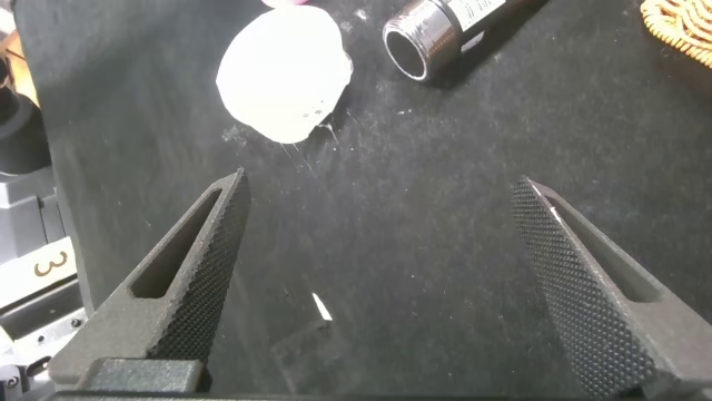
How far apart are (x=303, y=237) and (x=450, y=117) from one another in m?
0.134

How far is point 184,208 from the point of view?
313 millimetres

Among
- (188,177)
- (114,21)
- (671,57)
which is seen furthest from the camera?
(114,21)

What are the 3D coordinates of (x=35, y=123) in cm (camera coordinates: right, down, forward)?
(-38.0, -9.7, 42.6)

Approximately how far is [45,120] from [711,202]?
0.617 meters

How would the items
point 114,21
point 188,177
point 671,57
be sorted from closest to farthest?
point 671,57
point 188,177
point 114,21

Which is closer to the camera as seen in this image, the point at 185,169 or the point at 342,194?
the point at 342,194

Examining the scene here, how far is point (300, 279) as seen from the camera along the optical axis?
10.06 inches

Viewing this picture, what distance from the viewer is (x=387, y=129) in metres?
0.263

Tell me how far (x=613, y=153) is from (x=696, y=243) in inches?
2.36

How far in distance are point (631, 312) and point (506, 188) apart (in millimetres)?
160

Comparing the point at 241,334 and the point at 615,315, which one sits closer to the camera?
the point at 615,315

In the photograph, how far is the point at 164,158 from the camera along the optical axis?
33.8 cm

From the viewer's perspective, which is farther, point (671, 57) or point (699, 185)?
point (671, 57)

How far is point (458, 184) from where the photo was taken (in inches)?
9.18

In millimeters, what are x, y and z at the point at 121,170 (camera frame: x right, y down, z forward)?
(-229, -33, 355)

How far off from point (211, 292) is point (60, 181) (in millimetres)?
411

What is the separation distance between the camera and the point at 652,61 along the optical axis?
21.0 centimetres

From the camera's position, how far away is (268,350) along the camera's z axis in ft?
0.817

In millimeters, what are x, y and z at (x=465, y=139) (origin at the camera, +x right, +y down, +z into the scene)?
(74, -43, 239)

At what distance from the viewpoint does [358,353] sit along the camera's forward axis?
0.227 metres

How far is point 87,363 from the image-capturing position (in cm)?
6.5

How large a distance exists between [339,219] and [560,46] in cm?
18.5
